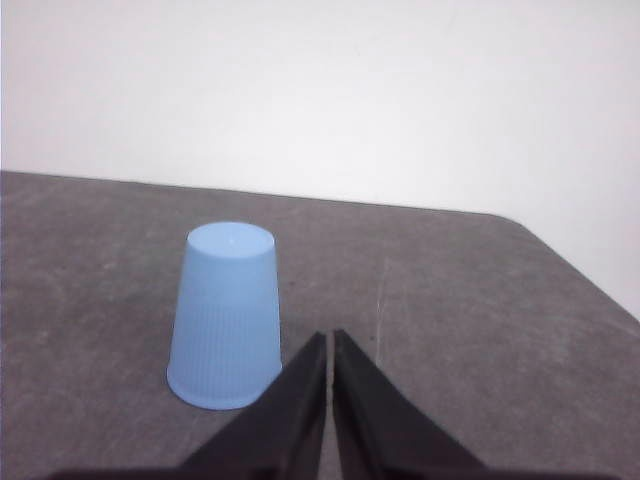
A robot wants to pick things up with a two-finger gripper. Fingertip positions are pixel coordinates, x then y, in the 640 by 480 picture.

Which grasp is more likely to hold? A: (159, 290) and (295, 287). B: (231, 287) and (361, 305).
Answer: A

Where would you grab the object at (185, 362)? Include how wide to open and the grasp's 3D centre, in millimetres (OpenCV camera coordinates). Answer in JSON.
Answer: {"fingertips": [[163, 282], [290, 284]], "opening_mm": 83, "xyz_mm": [-67, 30, 305]}

